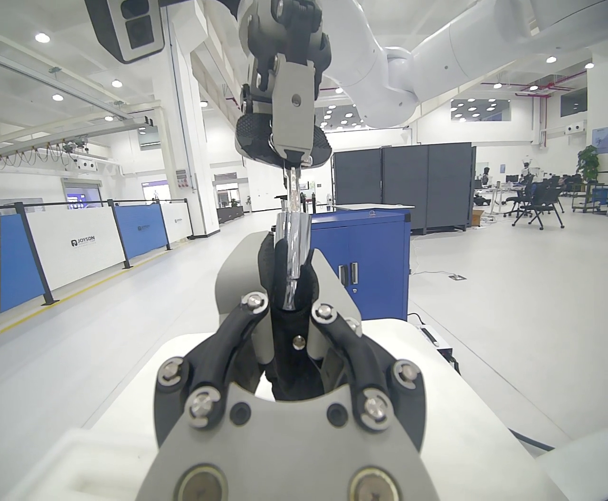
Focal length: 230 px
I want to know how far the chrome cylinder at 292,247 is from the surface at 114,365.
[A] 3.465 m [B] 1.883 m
[B]

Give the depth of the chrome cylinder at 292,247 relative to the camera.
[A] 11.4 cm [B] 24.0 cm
[A]

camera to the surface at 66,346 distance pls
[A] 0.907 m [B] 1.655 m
[B]

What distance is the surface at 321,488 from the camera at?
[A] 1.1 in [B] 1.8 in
[B]

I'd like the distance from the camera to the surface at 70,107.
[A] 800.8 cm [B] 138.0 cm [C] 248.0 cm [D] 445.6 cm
[D]

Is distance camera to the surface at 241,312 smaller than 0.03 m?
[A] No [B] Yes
[A]

